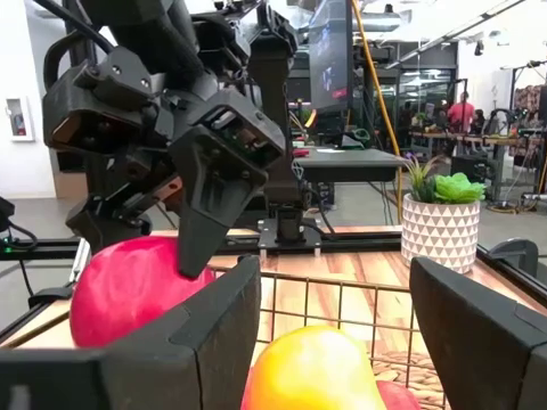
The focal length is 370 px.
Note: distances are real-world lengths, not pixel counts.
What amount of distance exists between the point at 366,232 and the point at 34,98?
189.06 inches

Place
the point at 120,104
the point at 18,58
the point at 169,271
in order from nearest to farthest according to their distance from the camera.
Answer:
the point at 169,271 < the point at 120,104 < the point at 18,58

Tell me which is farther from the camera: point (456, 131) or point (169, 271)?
point (456, 131)

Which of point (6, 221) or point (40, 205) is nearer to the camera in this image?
point (6, 221)

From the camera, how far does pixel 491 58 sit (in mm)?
4937

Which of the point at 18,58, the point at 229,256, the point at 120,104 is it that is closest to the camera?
the point at 120,104

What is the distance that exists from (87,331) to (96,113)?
0.13 meters

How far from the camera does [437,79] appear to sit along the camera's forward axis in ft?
16.86

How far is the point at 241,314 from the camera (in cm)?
8.1

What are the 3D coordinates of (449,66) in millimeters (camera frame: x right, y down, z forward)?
(2541, -1999, 5112)

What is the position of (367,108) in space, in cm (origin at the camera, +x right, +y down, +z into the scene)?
(36.3, -37.0, 139.8)

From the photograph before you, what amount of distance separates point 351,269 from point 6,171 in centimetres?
510.0

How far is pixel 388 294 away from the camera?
0.54 metres

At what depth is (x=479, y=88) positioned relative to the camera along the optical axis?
4.96 meters

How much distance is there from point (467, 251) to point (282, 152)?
0.49 metres

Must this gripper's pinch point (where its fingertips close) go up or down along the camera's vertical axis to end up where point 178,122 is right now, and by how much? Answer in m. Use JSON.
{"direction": "up", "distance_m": 0.076}

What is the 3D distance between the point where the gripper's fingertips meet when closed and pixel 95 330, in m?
0.13

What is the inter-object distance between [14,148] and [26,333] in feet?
16.06

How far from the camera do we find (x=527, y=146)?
4.13m

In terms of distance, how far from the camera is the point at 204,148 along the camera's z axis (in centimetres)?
22.0

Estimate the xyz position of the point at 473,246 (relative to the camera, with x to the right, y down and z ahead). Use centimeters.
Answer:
(34.0, 7.1, 59.7)

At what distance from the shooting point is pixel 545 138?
149.59 inches

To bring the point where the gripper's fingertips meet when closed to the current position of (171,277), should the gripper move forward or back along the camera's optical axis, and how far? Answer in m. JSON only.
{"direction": "forward", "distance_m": 0.087}

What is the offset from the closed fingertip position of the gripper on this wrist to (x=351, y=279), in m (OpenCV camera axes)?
(0.109, 0.104, 0.495)

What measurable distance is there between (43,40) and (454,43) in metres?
5.20

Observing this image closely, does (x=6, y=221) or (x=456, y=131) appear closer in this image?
(x=6, y=221)

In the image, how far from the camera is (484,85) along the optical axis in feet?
16.10
